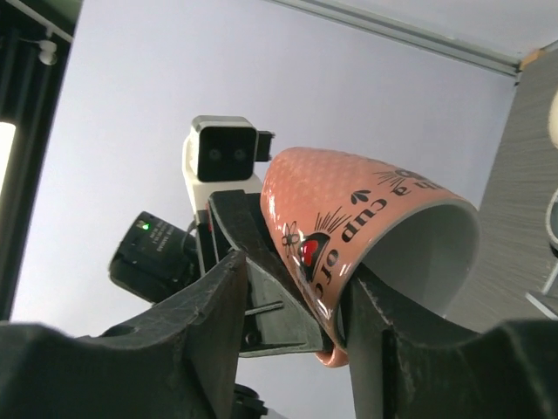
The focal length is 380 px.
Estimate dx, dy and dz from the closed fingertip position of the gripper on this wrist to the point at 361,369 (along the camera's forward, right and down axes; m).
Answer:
(-0.056, 0.015, 0.021)

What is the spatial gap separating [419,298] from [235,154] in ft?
0.537

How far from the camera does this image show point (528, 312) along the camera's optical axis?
52.8 centimetres

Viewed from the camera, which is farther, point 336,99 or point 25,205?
point 25,205

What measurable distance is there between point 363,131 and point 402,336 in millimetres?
807

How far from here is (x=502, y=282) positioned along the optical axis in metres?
0.609

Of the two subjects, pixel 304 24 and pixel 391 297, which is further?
pixel 304 24

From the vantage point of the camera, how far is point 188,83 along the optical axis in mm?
829

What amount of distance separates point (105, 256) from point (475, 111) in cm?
89.3

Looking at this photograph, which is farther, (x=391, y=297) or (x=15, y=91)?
(x=15, y=91)

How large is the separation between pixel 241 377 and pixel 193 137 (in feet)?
2.526

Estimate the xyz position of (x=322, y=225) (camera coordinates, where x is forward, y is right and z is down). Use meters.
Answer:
(0.127, 0.015, 0.005)

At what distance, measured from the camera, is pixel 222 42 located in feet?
2.691

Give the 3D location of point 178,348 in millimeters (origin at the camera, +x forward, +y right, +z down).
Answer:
(62, -16, 23)

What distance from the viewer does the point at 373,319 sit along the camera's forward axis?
0.083 meters

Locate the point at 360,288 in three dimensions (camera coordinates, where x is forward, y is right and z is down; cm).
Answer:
(10.2, 2.3, 2.2)

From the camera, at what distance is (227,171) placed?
272mm

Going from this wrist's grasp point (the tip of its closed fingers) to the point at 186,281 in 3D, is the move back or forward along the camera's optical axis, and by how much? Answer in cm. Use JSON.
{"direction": "forward", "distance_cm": 15.5}

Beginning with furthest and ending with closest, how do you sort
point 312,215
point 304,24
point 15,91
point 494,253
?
point 15,91 > point 304,24 > point 494,253 > point 312,215

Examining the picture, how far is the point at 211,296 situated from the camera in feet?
0.316

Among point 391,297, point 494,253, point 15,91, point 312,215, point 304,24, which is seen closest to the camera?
point 391,297

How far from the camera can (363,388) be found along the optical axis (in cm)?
8.9

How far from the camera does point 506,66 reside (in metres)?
0.790

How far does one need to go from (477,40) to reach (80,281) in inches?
39.88

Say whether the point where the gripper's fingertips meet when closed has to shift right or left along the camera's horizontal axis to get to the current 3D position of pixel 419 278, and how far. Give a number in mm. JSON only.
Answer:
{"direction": "right", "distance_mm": 54}

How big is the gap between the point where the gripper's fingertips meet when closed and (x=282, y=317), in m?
0.052

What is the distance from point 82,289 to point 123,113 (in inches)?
16.02
